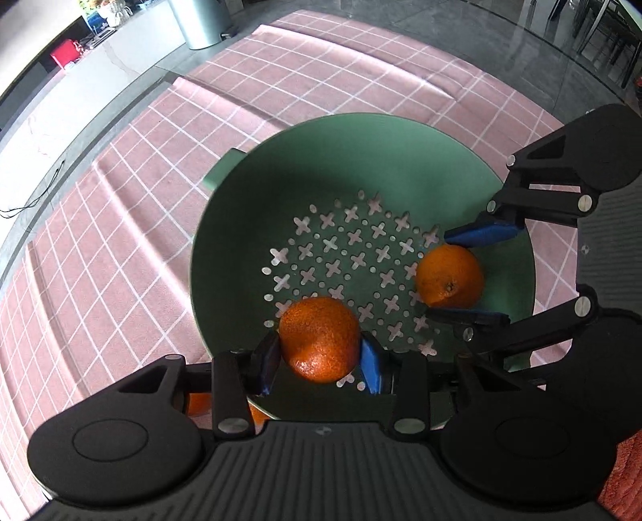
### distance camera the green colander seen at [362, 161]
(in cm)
approximately 20.7 cm

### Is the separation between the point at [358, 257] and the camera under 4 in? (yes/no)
no

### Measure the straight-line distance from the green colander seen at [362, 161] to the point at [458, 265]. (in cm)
approximately 10.2 cm

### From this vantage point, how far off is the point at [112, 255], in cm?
approximately 25.4 cm

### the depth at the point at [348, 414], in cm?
approximately 14.7 cm

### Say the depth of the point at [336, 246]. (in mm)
approximately 234 mm

